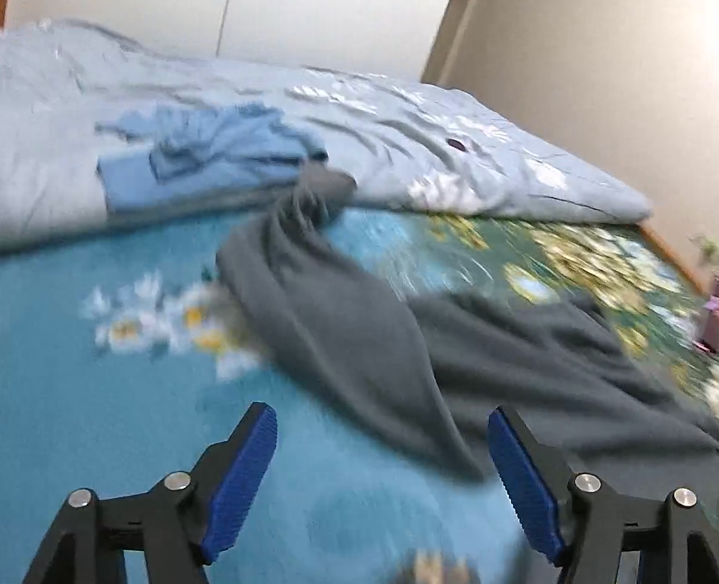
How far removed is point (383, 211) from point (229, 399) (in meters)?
0.33

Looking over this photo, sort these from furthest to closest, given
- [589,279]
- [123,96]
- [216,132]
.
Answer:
[123,96] > [589,279] > [216,132]

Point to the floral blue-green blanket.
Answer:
(46,415)

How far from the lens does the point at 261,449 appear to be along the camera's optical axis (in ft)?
0.31

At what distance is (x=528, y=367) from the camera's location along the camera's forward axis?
0.29 metres

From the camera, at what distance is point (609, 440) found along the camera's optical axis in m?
0.25

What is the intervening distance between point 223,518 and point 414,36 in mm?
1965

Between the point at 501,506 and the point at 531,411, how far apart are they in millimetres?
83

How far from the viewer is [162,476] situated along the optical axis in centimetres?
18.3

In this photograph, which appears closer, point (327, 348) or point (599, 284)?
point (327, 348)

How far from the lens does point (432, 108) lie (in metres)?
0.96

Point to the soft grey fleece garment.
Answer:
(349, 332)

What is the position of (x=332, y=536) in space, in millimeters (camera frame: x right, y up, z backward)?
(-18, -143, -181)

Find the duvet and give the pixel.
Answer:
[4,153]

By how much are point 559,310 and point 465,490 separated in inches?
9.57

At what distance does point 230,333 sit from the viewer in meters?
0.28

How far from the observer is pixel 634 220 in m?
0.76

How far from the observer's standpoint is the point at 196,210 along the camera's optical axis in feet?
1.22

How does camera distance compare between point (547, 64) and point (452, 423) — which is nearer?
point (452, 423)

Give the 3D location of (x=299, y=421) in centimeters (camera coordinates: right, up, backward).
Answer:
(-4.2, -8.8, -23.7)
